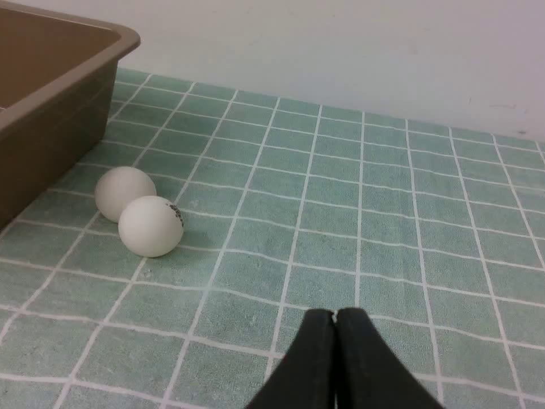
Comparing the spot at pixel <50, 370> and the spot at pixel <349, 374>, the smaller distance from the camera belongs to the spot at pixel <349, 374>.
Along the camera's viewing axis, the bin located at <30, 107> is 0.323 m out.
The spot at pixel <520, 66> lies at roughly 0.541 m from the camera.
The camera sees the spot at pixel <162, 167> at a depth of 0.453 m.
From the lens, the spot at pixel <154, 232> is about 0.338 m away.
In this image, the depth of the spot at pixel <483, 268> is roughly 0.376 m.
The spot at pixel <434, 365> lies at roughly 0.300 m from the camera.
